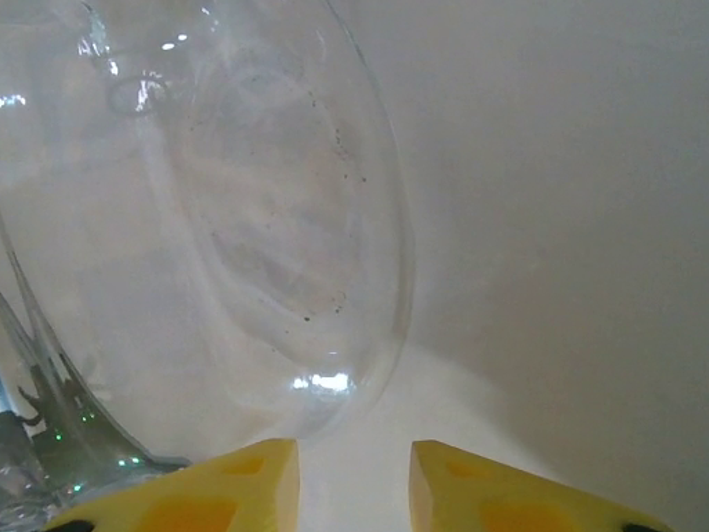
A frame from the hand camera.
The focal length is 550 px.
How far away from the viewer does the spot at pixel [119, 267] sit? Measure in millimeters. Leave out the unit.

214

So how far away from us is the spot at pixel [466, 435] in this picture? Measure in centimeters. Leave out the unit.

10.4

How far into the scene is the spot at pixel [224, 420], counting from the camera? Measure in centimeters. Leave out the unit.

18.6

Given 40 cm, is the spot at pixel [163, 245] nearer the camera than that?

yes

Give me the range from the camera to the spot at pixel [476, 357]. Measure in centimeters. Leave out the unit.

9.6

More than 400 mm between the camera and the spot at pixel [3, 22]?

no

